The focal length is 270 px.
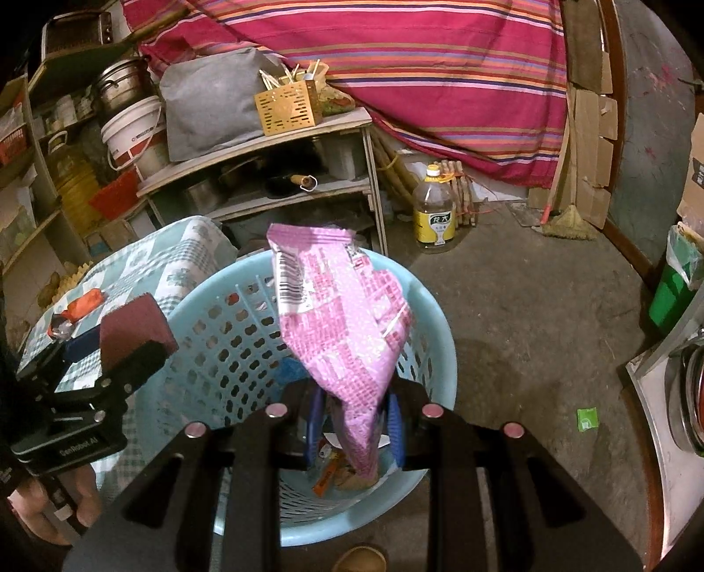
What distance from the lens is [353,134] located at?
0.655m

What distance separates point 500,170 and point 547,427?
105.6 cm

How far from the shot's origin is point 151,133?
2.305ft

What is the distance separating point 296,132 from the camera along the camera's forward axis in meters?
0.588

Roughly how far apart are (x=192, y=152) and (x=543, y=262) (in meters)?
1.414

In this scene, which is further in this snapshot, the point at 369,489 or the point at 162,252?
the point at 162,252

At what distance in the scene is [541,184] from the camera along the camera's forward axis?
1.046 metres

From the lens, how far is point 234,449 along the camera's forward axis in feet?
0.204

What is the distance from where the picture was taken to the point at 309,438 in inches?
2.68

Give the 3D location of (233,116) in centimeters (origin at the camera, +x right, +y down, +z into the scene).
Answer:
(-34.7, -50.1, 61.7)

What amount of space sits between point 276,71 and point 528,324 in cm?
111.4

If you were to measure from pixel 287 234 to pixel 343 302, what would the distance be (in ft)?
0.142

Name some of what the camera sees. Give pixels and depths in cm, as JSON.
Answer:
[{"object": "pink snack wrapper", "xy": [339, 317], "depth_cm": 10.3}, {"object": "oil bottle", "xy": [434, 211], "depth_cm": 91.8}, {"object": "broom", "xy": [563, 216], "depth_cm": 95.7}, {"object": "basket", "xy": [423, 317], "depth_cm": 19.1}]

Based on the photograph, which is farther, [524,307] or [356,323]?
[524,307]

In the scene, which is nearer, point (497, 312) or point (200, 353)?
point (200, 353)

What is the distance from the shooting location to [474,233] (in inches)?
42.50

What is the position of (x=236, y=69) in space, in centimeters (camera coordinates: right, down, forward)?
(-33.0, -61.8, 52.2)

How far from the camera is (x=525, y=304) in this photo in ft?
2.546
